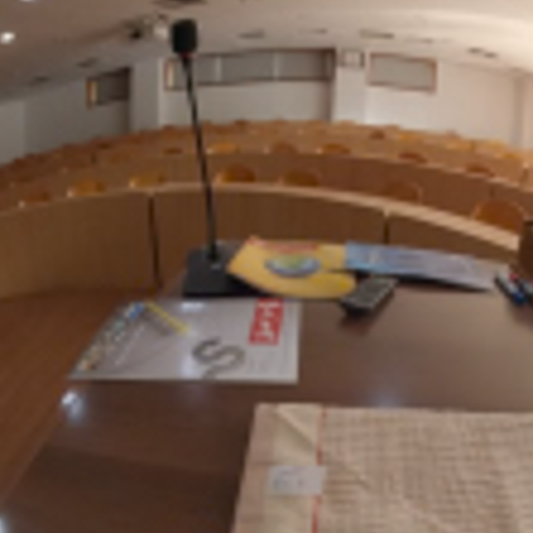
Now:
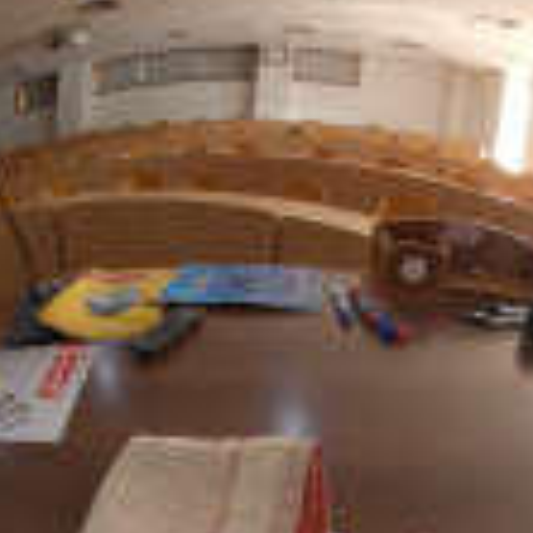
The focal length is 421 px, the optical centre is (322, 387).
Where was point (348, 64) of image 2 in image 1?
[423, 70]
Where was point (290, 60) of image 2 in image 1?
[367, 64]
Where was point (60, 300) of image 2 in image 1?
[238, 259]
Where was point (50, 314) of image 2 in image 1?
[236, 270]
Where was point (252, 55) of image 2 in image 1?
[328, 57]
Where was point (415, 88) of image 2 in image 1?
[489, 97]
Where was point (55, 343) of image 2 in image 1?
[247, 297]
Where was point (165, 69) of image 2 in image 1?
[242, 69]
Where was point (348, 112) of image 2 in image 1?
[425, 118]
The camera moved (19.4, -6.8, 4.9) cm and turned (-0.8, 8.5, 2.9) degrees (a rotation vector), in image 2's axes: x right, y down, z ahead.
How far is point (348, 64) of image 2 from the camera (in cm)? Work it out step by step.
Same point in image 1: (423, 70)
Lens distortion: too large to triangulate
Depth by eye ≈ 540.4 cm
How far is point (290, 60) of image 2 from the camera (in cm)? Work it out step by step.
Same point in image 1: (367, 64)
Lens distortion: too large to triangulate
Depth by eye ≈ 520.2 cm
